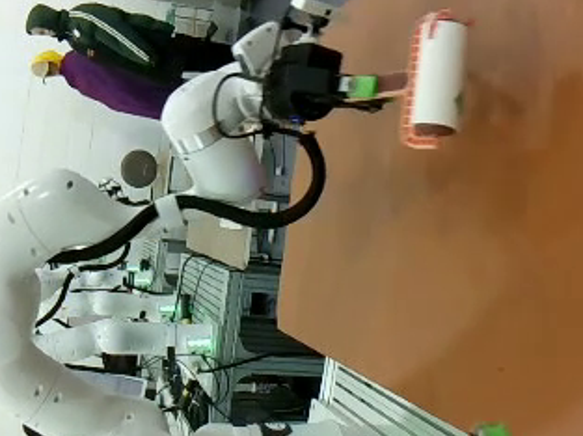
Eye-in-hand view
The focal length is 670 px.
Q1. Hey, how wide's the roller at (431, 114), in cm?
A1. 5.2 cm

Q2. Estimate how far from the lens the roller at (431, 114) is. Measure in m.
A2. 0.619 m

